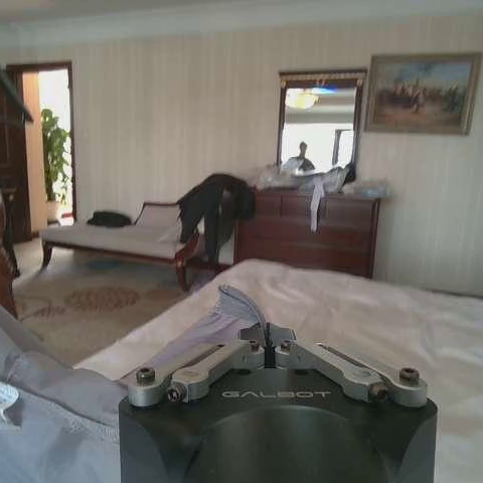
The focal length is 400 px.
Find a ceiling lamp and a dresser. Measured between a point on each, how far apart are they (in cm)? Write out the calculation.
Ceiling lamp: at (299, 98), depth ≈ 346.2 cm
Dresser: at (279, 235), depth ≈ 329.0 cm
Offset in the image plane ≈ 123.5 cm
Depth offset = 346.2 − 329.0 = 17.2 cm
Distance = √(offset in the image plane² + depth offset²) = √(123.5² + 17.2²) = 124.7 cm
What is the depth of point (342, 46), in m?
3.327
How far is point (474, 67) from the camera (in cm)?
301.3
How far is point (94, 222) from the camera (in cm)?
416.3
